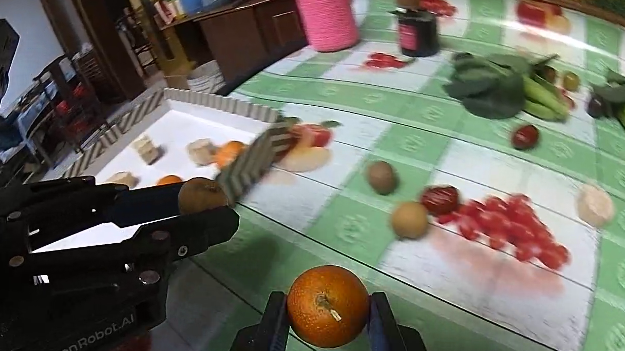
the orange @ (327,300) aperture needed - 2.9 centimeters
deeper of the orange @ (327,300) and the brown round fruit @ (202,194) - The brown round fruit
